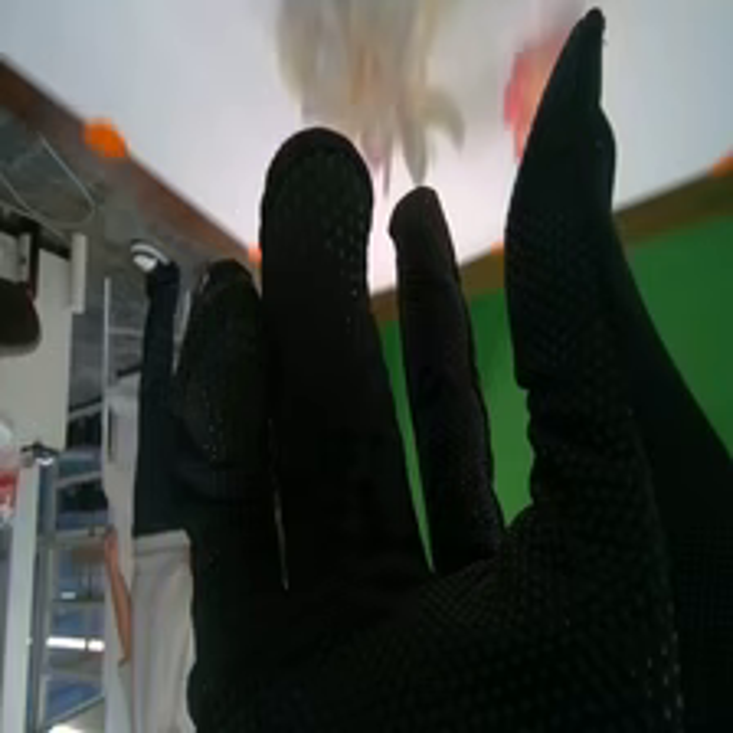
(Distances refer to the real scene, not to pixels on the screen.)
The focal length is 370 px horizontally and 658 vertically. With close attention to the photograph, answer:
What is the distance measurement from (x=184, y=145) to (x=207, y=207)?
0.125 feet

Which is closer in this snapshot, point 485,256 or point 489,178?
point 489,178

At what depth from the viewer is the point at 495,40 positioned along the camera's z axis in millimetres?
156

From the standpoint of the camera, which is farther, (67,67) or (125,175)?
(125,175)

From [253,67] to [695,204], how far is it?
0.30 meters

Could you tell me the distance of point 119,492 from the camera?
7.132 ft

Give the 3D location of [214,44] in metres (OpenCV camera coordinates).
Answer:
(-0.063, -0.073, 0.148)

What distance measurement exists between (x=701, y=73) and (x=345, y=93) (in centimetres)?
17.2

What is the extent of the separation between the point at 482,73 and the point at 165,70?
138mm

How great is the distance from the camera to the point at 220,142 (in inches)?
7.29

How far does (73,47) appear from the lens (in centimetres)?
14.1

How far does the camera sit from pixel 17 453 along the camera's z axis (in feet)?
5.07

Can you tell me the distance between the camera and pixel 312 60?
0.16 m

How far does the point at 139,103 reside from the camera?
0.536 feet

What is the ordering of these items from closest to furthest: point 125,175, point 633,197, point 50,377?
point 125,175 < point 633,197 < point 50,377

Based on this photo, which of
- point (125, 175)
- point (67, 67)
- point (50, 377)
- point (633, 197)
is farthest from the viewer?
point (50, 377)

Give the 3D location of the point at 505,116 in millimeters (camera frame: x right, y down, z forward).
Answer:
(69, -71, 188)

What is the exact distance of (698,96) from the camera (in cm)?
18.8

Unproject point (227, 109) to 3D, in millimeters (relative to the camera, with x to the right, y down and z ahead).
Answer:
(-66, -67, 171)

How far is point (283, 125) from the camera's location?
7.12 inches

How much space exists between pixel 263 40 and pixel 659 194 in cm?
26.2

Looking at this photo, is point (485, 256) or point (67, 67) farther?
point (485, 256)

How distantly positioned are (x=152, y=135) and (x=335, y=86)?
0.09 meters
